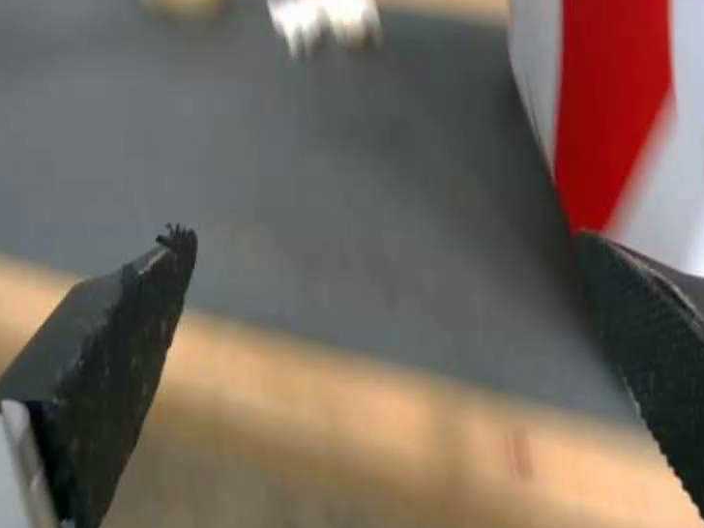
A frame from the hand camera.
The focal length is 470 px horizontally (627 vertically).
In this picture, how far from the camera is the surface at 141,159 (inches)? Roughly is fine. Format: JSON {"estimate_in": 12}
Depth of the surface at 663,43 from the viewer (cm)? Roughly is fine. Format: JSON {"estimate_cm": 16}
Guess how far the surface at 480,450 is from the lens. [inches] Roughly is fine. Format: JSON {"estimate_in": 7}
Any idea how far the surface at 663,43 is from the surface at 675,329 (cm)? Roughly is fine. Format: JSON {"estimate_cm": 11}
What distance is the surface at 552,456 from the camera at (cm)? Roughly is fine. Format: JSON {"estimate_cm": 17}
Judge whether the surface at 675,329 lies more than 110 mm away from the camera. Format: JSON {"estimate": false}
